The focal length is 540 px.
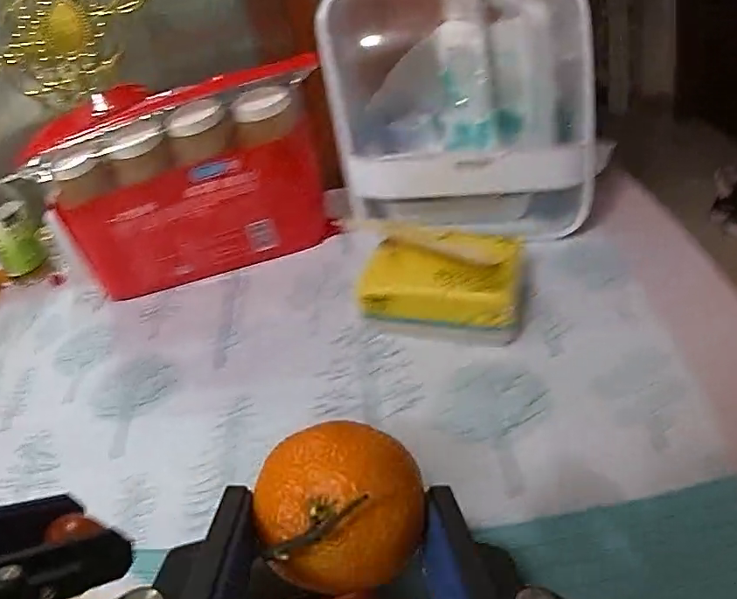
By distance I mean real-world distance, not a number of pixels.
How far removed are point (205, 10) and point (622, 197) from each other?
1.915 ft

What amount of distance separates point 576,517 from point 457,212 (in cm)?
32.8

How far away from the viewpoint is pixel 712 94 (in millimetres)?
2408

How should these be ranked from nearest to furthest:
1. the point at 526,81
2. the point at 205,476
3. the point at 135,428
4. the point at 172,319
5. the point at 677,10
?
the point at 205,476
the point at 135,428
the point at 526,81
the point at 172,319
the point at 677,10

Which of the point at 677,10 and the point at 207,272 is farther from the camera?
the point at 677,10

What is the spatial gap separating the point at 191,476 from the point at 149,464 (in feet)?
0.14

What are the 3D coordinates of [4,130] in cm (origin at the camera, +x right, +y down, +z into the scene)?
(-55.3, -28.1, 66.0)

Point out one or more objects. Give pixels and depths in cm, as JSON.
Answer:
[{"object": "stemmed orange", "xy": [340, 504], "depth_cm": 10.3}]

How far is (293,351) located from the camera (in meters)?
0.48

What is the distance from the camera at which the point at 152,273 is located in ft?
1.88

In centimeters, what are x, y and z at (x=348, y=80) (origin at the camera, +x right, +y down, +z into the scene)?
(-1.7, -20.9, 47.9)

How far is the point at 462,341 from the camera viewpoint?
1.490 ft

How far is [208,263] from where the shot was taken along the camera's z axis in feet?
1.92

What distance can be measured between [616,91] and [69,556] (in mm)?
3309

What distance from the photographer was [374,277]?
1.518ft

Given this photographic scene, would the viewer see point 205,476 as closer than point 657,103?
Yes

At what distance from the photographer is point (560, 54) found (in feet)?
1.44

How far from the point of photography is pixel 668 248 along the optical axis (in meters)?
0.52
